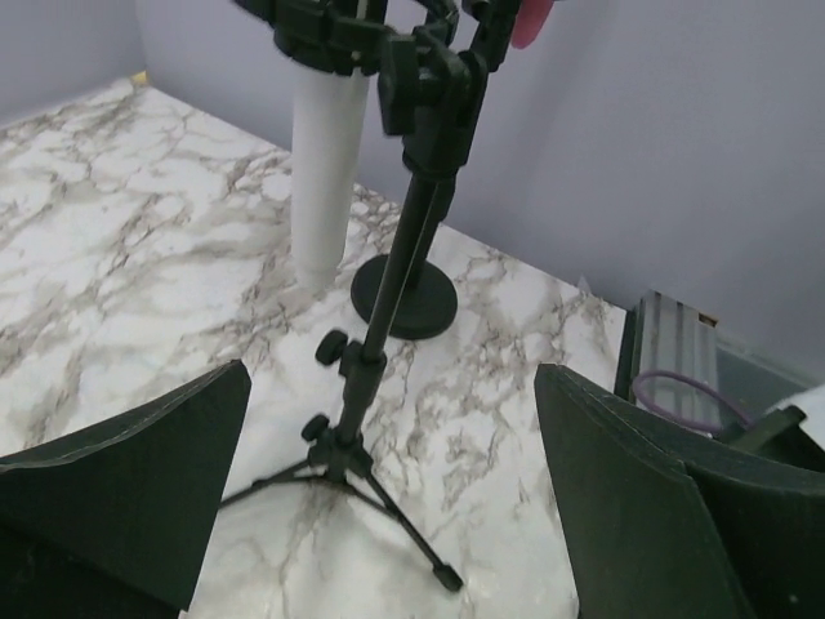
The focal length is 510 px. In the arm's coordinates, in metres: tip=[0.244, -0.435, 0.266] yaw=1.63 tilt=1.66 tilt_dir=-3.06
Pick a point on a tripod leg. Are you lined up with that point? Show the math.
Tripod leg: at (447, 577)
Where the gripper would land if it went straight down: (315, 613)
Offset right in the picture ~ 0.086 m
Offset up in the picture ~ 0.025 m
Picture right, in the arm's axes = (cos(yaw), sin(yaw)) = (cos(1.63), sin(1.63)) = (-0.059, 0.998)
Picture up, in the arm's axes = (-sin(yaw), cos(yaw)) = (-0.998, -0.059)
Move = offset right * picture right + offset up * picture up = 0.086 * (-0.059, 0.998) + 0.025 * (-0.998, -0.059) = (-0.030, 0.084) m
Target = tip + move = (0.244, -0.435) + (-0.030, 0.084) = (0.214, -0.351) m
Length of the move = sqrt((-0.030)**2 + 0.084**2) = 0.089 m
Lined up (within 0.02 m)? 0.089 >= 0.02, so no
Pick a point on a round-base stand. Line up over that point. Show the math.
Round-base stand: at (428, 306)
Where the gripper would land if it went straight down: (315, 613)
Offset right in the picture ~ 0.072 m
Offset up in the picture ~ 0.270 m
Picture right, in the arm's axes = (cos(yaw), sin(yaw)) = (cos(1.63), sin(1.63)) = (-0.059, 0.998)
Picture up, in the arm's axes = (-sin(yaw), cos(yaw)) = (-0.998, -0.059)
Move = offset right * picture right + offset up * picture up = 0.072 * (-0.059, 0.998) + 0.270 * (-0.998, -0.059) = (-0.274, 0.056) m
Target = tip + move = (0.244, -0.435) + (-0.274, 0.056) = (-0.030, -0.379) m
Length of the move = sqrt((-0.274)**2 + 0.056**2) = 0.280 m
Lined up already (within 0.02 m)? 0.280 >= 0.02, so no
